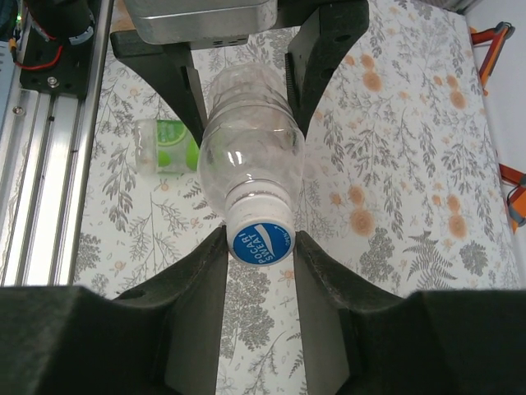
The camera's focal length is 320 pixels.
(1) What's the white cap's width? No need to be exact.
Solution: 3 cm
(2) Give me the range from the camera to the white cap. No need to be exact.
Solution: 13 cm
